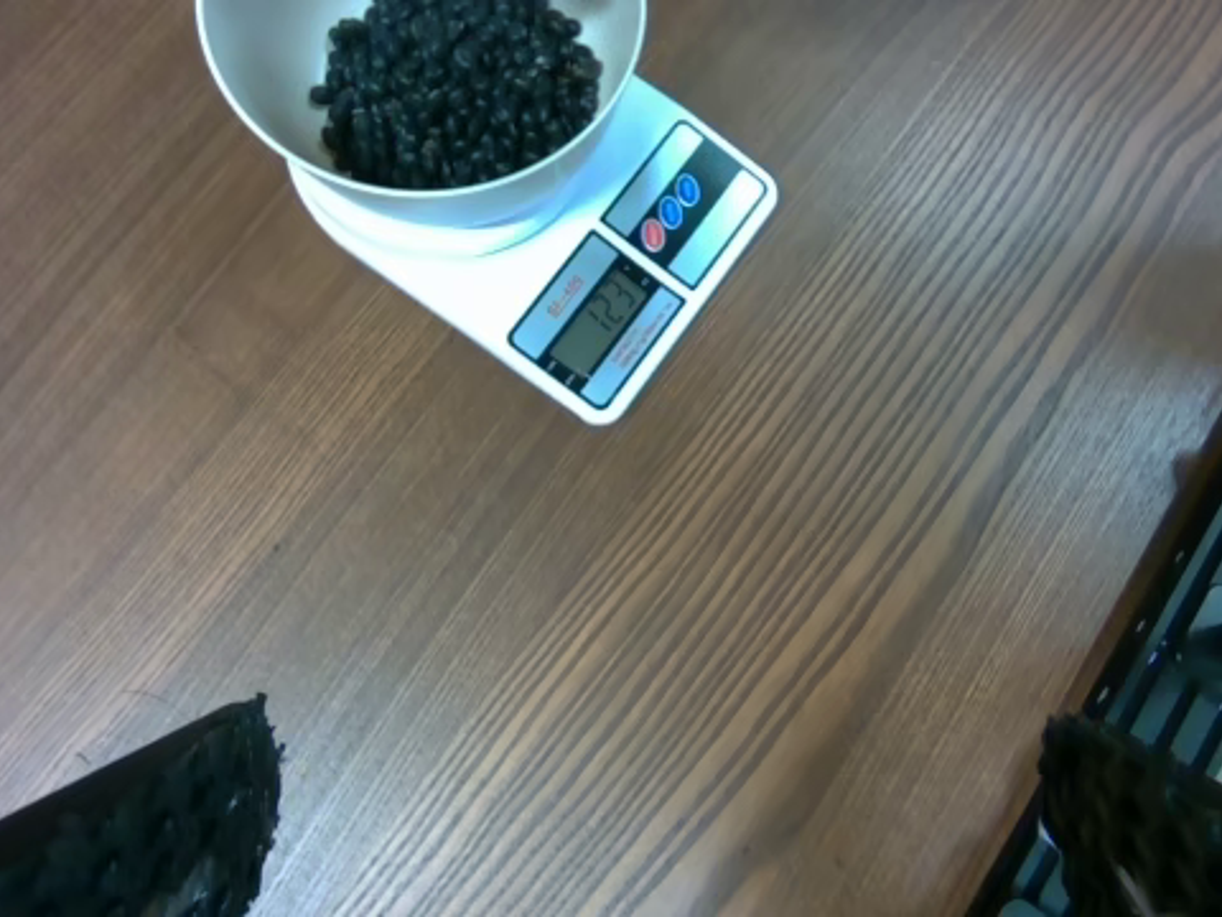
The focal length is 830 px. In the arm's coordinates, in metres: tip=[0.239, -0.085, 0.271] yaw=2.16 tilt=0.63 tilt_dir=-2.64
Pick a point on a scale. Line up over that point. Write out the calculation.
Scale: pixel (579, 284)
Spot straight below the gripper: (638, 639)
Offset right in the image: about -0.031 m
Offset up in the image: about 0.161 m
Image right, in the arm's axes = (cos(yaw), sin(yaw)) = (cos(2.16), sin(2.16)) = (-0.556, 0.831)
Image up, in the arm's axes = (-sin(yaw), cos(yaw)) = (-0.831, -0.556)
Move = offset right * image right + offset up * image up = -0.031 * (-0.556, 0.831) + 0.161 * (-0.831, -0.556) = (-0.117, -0.115) m
Target = tip + move = (0.239, -0.085) + (-0.117, -0.115) = (0.122, -0.200) m
Distance to move = sqrt((-0.117)^2 + (-0.115)^2) = 0.164 m
Lined up already (within 0.02 m)? 0.164 >= 0.02, so no
